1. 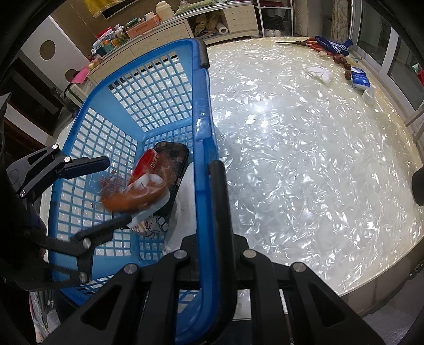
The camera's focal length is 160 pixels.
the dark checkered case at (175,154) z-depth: 22.1 centimetres
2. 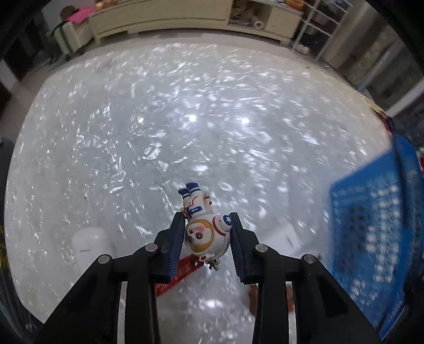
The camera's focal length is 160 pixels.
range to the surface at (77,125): 18.4 centimetres
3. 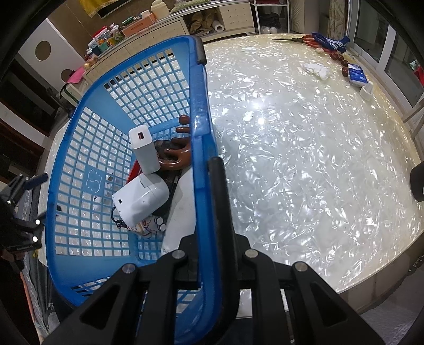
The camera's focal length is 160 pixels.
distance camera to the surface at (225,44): 32.9 centimetres
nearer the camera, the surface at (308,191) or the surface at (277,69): The surface at (308,191)
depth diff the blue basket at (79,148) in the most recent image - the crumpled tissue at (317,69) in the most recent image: -6.4 centimetres
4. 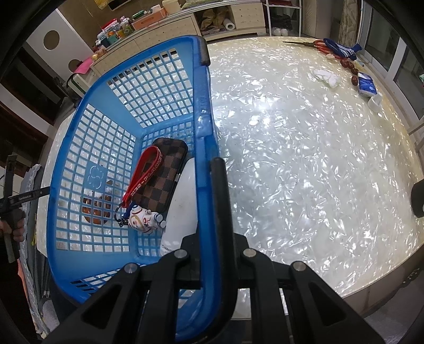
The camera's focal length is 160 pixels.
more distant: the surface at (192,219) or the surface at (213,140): The surface at (192,219)
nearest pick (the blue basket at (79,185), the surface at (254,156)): The blue basket at (79,185)
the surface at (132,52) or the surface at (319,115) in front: The surface at (319,115)
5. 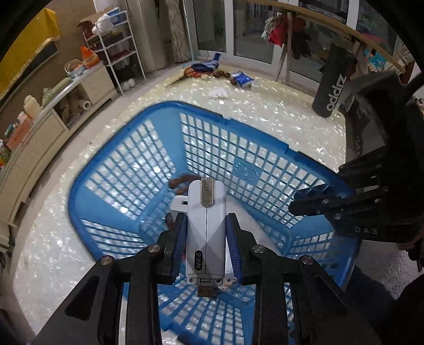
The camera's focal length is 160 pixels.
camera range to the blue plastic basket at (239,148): 17.8 centimetres
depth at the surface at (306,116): 35.6 centimetres
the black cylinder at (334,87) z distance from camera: 26.5 centimetres
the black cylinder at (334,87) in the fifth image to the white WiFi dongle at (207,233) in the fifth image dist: 43.1 centimetres
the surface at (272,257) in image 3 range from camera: 16.5 centimetres
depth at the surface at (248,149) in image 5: 16.8 centimetres
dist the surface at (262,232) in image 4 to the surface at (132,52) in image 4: 177.9 centimetres
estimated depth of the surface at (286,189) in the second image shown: 18.9 centimetres
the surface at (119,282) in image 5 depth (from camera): 6.1 centimetres
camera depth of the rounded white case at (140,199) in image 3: 16.3 centimetres
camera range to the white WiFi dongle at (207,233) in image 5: 11.4 centimetres
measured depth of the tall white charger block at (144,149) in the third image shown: 15.4 centimetres
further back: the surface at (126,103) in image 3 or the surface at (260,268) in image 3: The surface at (126,103) in image 3
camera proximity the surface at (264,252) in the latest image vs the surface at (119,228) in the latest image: The surface at (264,252) in the latest image
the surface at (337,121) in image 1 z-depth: 19.3 centimetres
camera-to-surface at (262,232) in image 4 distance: 18.0 centimetres
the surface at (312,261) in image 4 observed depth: 15.2 centimetres
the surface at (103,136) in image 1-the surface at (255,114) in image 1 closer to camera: The surface at (103,136) in image 1
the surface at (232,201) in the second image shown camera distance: 17.8 centimetres
